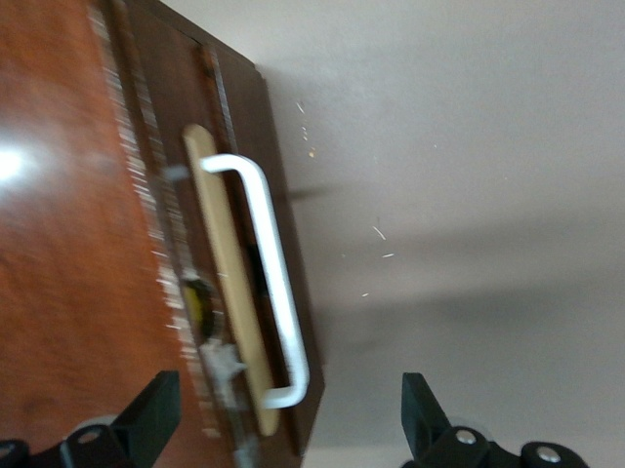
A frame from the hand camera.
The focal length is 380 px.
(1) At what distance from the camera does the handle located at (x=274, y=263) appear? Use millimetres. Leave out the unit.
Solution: 223
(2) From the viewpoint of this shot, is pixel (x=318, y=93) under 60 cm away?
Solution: Yep.
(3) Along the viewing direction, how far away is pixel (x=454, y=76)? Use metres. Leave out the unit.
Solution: 0.329
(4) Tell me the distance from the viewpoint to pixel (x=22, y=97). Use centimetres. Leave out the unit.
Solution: 17.8
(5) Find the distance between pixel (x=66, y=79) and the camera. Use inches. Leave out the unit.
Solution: 6.7
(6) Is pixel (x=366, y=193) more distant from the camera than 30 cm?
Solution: Yep.
